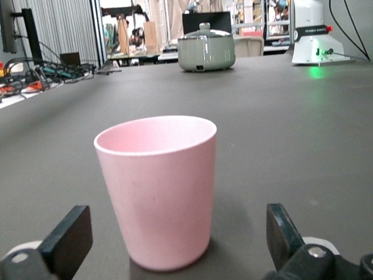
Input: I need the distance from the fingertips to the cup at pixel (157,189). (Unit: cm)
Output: 2.3 cm
